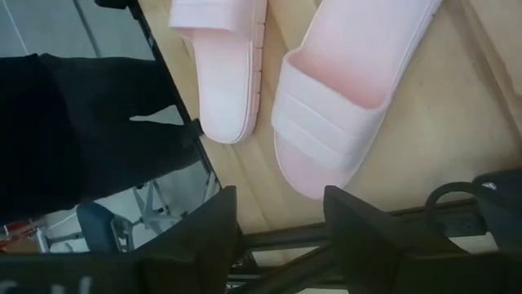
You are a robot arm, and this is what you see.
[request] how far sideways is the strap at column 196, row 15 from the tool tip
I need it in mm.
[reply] left 74
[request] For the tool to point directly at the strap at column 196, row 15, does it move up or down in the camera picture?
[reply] up
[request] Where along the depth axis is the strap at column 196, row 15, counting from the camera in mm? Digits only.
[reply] 258
